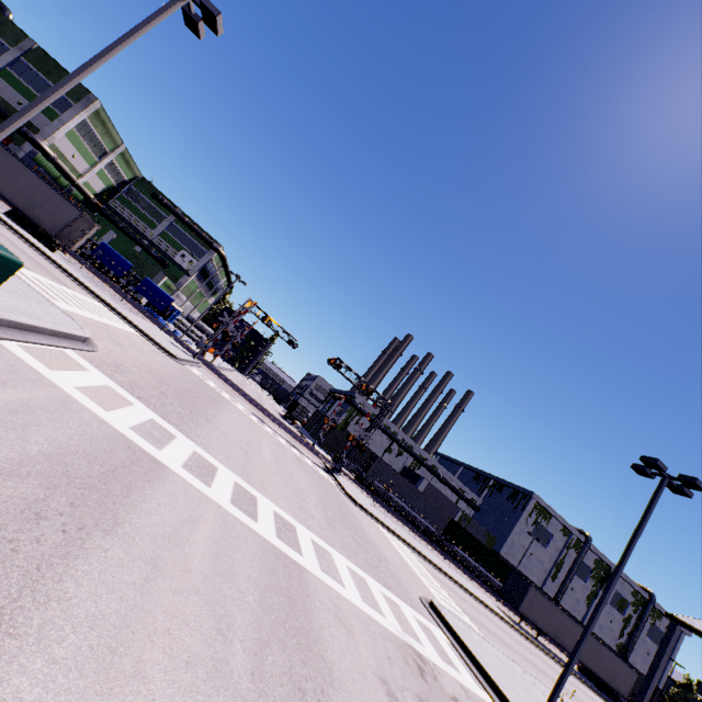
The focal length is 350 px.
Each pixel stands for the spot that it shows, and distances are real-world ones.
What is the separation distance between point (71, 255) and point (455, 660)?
39.1 metres

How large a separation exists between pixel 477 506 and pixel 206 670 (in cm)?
6894

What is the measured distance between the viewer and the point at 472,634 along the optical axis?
44.2 feet

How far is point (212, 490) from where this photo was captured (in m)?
8.04

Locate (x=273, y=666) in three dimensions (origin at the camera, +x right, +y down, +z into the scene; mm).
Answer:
(-973, 3969, 4418)

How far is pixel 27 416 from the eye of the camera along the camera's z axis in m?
5.33

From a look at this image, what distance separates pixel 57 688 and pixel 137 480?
12.4 feet

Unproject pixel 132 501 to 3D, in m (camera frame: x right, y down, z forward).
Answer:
(-3.33, 2.29, 5.34)

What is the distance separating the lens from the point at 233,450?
42.5ft

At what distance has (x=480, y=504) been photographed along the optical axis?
63.9 metres

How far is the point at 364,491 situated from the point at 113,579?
122ft

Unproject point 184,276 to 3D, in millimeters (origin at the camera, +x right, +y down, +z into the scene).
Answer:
(-26631, -11865, 56250)

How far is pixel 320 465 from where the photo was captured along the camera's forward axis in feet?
107

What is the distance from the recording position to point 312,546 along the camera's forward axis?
31.9 feet

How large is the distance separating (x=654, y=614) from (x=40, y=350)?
92.1 metres

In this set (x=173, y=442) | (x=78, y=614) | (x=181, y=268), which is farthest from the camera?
(x=181, y=268)

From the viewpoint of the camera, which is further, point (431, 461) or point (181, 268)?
point (431, 461)

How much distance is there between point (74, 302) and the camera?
1579 cm

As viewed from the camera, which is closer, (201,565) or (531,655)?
(201,565)

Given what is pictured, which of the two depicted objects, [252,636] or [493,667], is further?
[493,667]

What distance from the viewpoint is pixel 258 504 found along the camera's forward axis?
9.61 meters

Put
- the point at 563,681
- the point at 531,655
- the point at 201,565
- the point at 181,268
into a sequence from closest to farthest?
the point at 201,565
the point at 563,681
the point at 531,655
the point at 181,268

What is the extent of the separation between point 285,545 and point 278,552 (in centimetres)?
72
